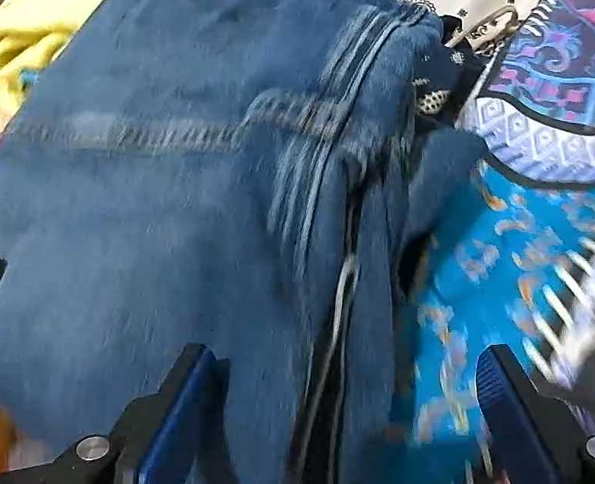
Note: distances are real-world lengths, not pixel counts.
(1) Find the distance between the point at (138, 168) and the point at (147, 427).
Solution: The point at (138, 168) and the point at (147, 427) sit about 10.0 cm from each other.
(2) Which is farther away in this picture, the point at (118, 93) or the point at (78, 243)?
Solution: Looking at the point at (118, 93) and the point at (78, 243), the one further back is the point at (118, 93).
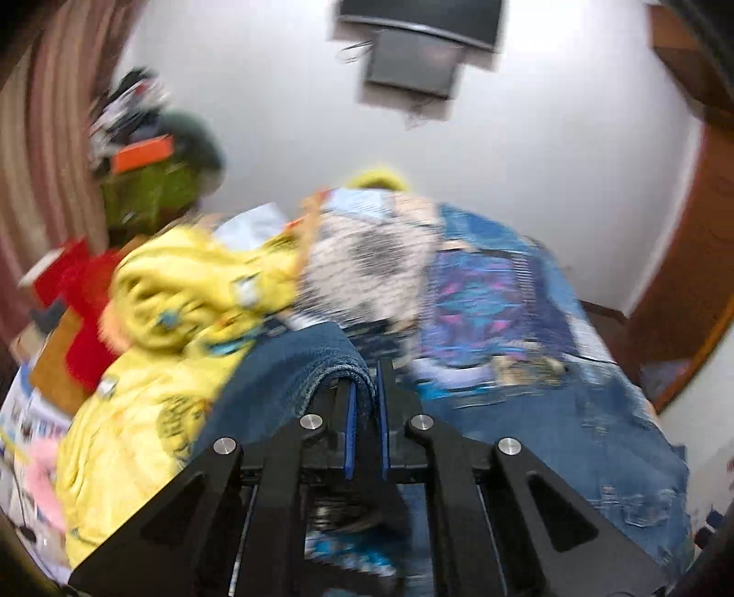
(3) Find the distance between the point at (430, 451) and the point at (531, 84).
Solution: The point at (430, 451) and the point at (531, 84) sit about 152.9 cm from each other.
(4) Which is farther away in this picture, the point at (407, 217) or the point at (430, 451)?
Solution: Looking at the point at (407, 217) and the point at (430, 451), the one further back is the point at (407, 217).
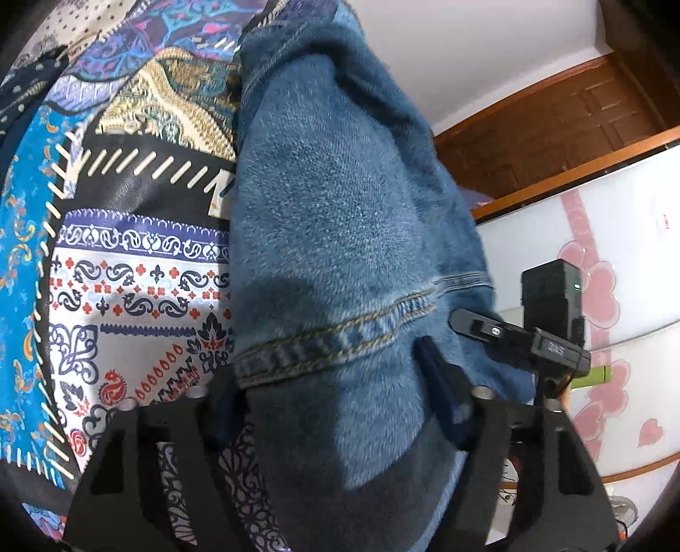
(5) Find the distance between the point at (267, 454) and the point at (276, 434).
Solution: The point at (267, 454) and the point at (276, 434) sit about 1.3 cm from each other.
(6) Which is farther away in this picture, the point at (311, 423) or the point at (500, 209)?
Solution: Looking at the point at (311, 423) and the point at (500, 209), the one further back is the point at (500, 209).
